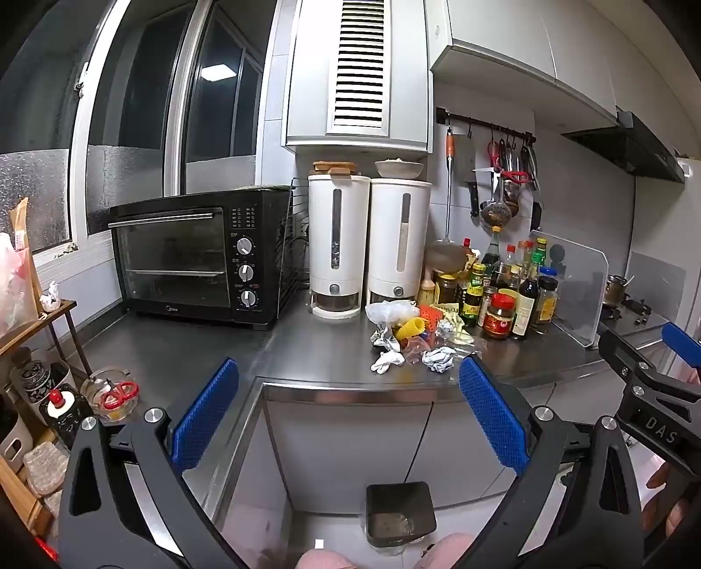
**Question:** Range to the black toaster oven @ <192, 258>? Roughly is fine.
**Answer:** 61 centimetres.

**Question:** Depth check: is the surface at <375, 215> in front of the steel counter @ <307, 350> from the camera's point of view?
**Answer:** No.

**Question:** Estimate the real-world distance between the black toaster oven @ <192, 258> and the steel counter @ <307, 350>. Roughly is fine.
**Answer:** 38 centimetres.

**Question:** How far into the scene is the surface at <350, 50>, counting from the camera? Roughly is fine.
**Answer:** 59 centimetres.

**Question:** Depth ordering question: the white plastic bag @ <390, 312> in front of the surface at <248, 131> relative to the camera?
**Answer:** Yes.

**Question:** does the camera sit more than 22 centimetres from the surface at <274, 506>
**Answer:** Yes.

